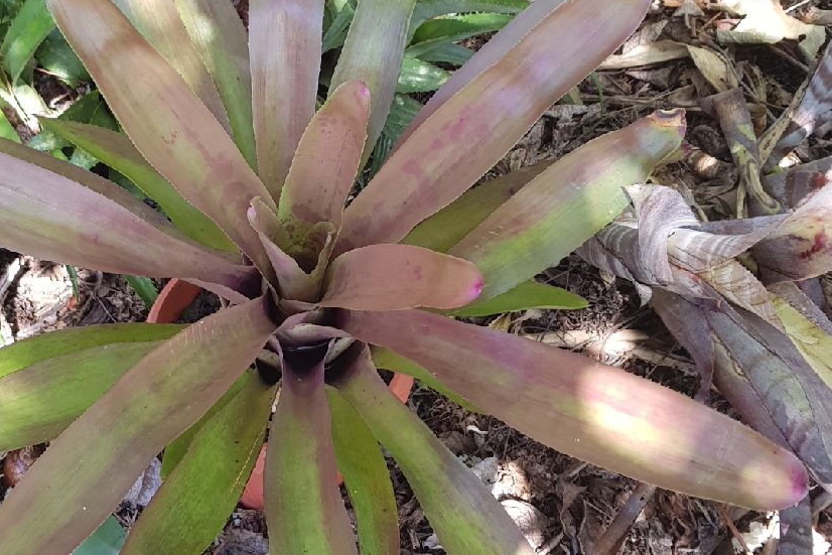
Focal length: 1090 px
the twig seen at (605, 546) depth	81.1 centimetres
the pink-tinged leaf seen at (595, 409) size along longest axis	24.7 centimetres
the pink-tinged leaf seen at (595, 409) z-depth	55.1 centimetres
